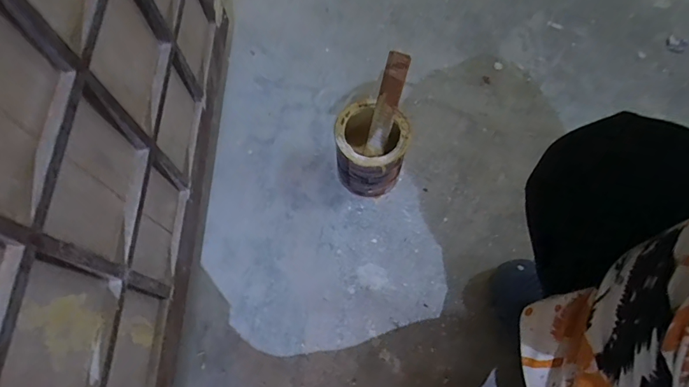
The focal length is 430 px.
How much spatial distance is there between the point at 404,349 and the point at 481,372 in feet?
0.365

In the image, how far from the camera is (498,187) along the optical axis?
71.0cm

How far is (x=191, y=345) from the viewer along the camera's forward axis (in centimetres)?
61.8

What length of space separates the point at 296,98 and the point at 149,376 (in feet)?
1.576

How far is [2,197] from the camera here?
0.295 metres

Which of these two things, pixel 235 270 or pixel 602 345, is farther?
pixel 235 270

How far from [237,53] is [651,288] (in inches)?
28.56

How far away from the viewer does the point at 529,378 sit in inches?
12.02

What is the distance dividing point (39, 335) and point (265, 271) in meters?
0.339

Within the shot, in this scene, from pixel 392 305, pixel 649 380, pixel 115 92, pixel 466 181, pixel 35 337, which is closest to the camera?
pixel 649 380

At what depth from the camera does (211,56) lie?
2.240ft

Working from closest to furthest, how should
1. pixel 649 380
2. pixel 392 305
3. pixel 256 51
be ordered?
pixel 649 380 < pixel 392 305 < pixel 256 51

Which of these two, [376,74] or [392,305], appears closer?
[392,305]

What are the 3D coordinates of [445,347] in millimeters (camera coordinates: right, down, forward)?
(145, 223, 618)

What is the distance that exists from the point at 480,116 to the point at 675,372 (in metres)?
0.577

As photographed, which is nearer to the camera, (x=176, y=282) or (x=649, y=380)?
(x=649, y=380)

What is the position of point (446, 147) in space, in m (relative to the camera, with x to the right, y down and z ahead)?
(0.171, -0.076, 0.720)

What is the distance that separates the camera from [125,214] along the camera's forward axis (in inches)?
17.84

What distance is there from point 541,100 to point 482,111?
11.9cm

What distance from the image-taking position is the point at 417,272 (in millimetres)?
654

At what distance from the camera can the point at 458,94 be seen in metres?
0.752

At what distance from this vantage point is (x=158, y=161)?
1.700 feet

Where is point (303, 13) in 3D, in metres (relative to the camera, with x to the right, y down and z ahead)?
(-0.078, -0.342, 0.816)
